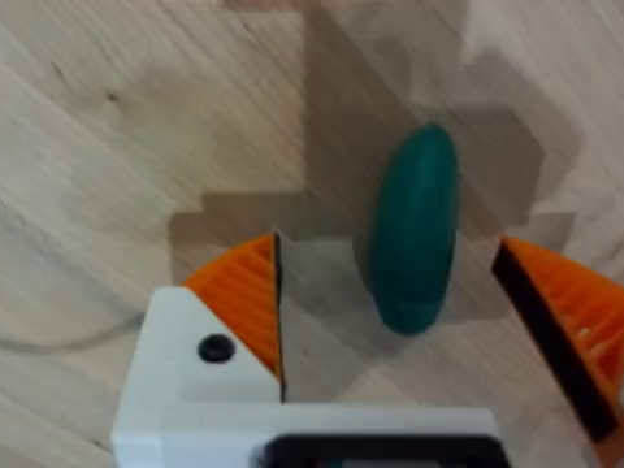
the veg at (416, 243) depth - 7.2in
range to point (42, 85) - 6.6in
est. distance the veg at (416, 243) to point (42, 85) - 5.9in
point (263, 86) distance to camera - 7.0in
